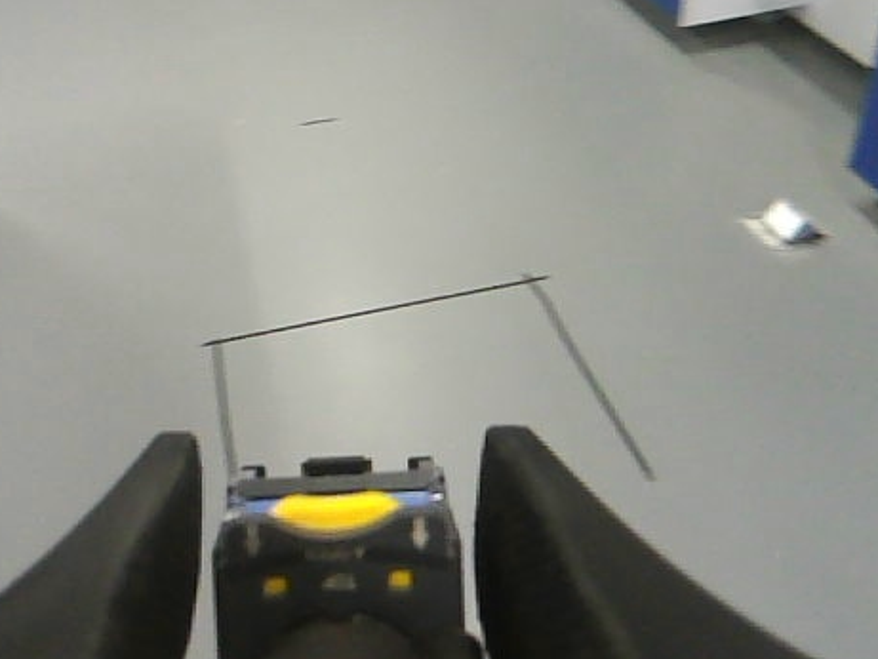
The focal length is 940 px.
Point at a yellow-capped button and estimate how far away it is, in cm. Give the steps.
Location: (353, 509)
Edges: (273, 515), (397, 509)
Apparent size = √((397 − 273)² + (515 − 509)²) = 124 px
Actual size ≈ 1.5 cm
Depth = focal length × actual size / apparent size = 940 × 1.5 / 124 = 11.4 cm
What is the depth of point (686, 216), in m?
1.922
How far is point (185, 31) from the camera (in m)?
2.789
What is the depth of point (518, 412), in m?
1.489
